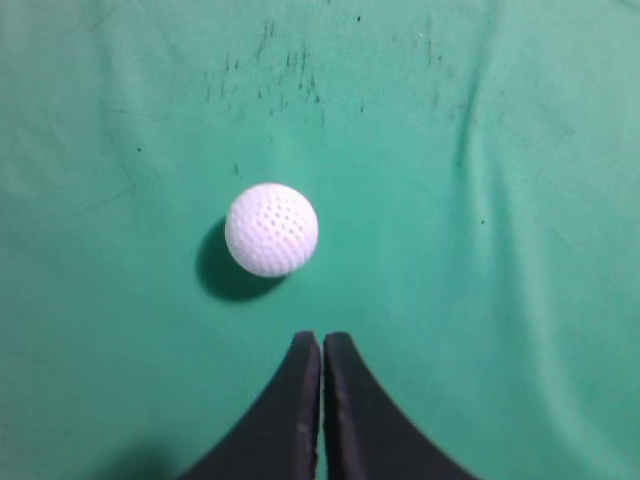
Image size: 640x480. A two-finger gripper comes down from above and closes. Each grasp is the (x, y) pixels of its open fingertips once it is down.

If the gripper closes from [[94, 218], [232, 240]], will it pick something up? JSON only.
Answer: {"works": false, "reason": "finger_hits_object"}

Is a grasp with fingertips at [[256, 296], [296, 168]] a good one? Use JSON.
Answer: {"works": true}

